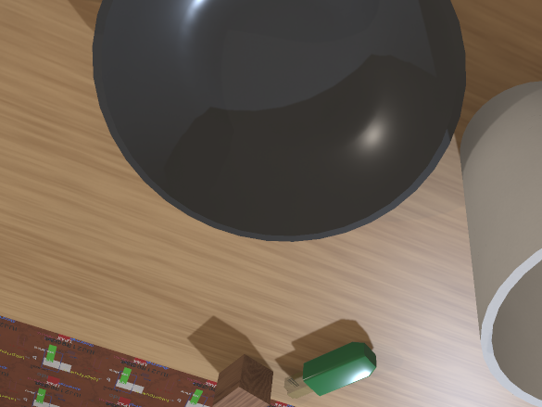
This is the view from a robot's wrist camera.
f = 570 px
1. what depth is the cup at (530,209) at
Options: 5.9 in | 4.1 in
5.9 in
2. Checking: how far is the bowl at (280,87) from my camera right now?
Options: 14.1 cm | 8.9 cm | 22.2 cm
22.2 cm
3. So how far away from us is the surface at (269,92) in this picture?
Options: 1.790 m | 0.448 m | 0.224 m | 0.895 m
0.224 m
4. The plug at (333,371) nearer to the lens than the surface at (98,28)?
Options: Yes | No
No
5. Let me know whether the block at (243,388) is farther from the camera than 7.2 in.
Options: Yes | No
Yes
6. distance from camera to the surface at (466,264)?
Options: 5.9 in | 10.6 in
10.6 in
